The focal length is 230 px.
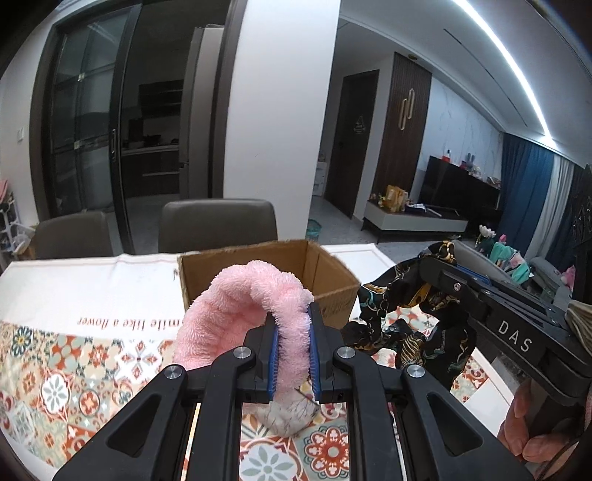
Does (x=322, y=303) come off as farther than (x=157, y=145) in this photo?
No

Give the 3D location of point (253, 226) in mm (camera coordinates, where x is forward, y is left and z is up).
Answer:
(696, 124, 77)

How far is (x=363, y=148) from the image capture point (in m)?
2.66

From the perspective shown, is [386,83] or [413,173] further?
[413,173]

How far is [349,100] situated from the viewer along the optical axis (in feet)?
9.09

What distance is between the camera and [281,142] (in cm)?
127.2

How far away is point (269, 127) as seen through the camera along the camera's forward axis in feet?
3.93

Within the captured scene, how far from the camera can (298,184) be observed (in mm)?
1454

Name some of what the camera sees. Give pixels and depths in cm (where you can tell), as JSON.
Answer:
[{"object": "tablecloth", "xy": [84, 356]}, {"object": "box", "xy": [325, 273], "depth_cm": 38.7}]

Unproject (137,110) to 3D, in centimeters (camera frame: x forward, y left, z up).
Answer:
(228.4, 230.9, 208.5)

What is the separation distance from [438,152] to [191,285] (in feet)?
11.12

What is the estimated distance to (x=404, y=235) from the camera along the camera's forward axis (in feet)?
8.38

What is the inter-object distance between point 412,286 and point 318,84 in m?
1.43

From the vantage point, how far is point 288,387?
97 millimetres

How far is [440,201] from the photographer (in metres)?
2.76

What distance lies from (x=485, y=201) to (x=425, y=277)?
14.972ft

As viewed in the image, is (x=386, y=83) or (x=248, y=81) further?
(x=386, y=83)

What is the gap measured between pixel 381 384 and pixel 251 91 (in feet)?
4.60
